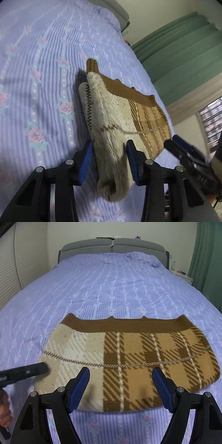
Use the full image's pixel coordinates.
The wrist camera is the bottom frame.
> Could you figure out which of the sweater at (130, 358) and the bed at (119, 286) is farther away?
the bed
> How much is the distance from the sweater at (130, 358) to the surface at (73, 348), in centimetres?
about 11.6 cm
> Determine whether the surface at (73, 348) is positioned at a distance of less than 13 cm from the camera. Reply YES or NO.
NO
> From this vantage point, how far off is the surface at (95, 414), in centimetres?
about 15.5 cm
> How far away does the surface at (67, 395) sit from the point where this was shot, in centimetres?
about 6.7 cm
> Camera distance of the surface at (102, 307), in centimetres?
about 34.1 cm
